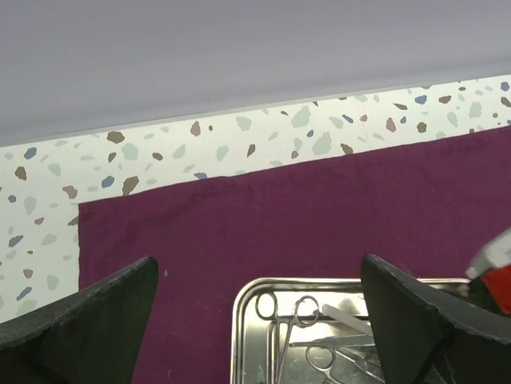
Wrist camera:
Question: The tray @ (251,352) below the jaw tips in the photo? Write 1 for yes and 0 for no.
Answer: 1.

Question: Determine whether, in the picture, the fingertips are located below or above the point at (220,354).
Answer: In the picture, the fingertips are above the point at (220,354).

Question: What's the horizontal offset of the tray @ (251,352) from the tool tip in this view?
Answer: That's 1.7 cm to the left.

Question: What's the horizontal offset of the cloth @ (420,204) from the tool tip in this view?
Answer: That's 17.0 cm to the right.

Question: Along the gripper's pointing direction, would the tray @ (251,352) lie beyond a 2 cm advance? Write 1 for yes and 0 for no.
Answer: 1

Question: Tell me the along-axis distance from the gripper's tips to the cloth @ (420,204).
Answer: That'd be 17.9 cm.

